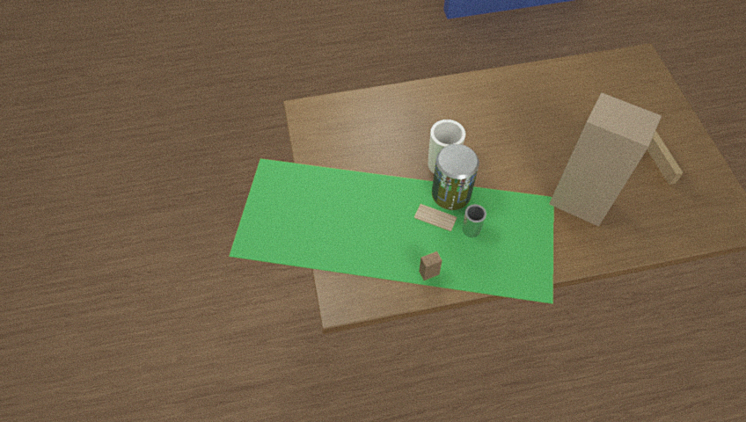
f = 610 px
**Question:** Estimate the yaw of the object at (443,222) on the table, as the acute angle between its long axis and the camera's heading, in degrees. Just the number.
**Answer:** 66

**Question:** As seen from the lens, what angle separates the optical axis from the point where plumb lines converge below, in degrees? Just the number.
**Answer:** 31

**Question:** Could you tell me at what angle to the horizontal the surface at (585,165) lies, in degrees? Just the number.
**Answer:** 90

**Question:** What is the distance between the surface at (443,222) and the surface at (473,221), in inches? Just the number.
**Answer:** 3.0

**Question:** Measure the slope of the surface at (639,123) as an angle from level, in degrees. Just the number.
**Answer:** 0

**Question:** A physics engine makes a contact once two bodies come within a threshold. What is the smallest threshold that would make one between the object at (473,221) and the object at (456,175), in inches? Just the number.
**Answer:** 1.1

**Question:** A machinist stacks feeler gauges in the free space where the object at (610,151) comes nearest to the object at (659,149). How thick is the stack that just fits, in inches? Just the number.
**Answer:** 4.8

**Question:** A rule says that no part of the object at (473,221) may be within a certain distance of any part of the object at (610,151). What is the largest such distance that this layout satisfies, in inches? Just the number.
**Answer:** 5.5

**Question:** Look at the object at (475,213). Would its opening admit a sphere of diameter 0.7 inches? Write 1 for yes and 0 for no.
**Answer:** 1

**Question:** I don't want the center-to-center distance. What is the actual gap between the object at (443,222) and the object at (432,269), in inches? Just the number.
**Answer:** 3.0

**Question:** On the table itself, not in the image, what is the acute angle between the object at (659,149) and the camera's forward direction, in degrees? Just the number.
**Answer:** 14

